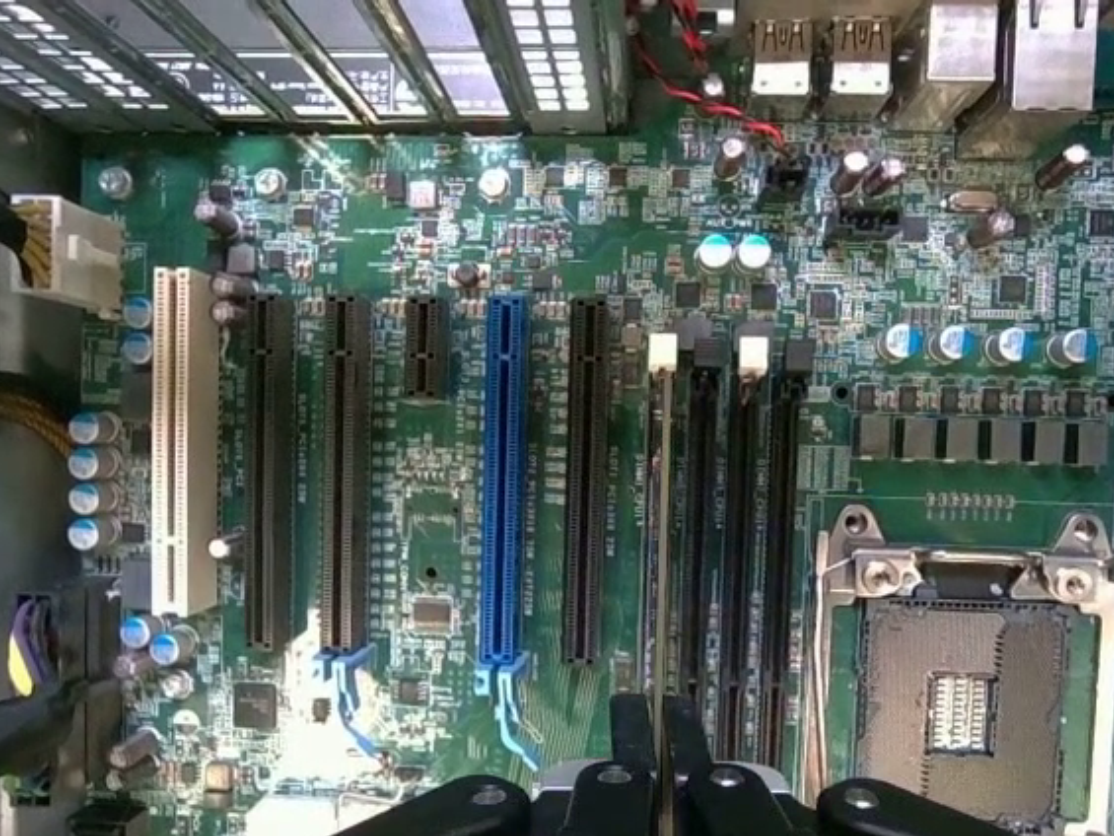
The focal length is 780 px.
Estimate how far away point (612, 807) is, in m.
0.098
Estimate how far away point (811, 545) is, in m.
0.194
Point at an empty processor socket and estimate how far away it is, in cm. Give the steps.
Pixel: (961, 708)
Edge pixels: (863, 704), (1062, 715)
Size in pixels = sqrt((1062 - 863)^2 + (715 - 704)^2) = 199 px
True size ≈ 4.9 cm
Depth = focal length * true size / size in pixels = 780 * 4.9 / 199 = 19.2 cm
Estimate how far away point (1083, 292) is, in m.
0.188
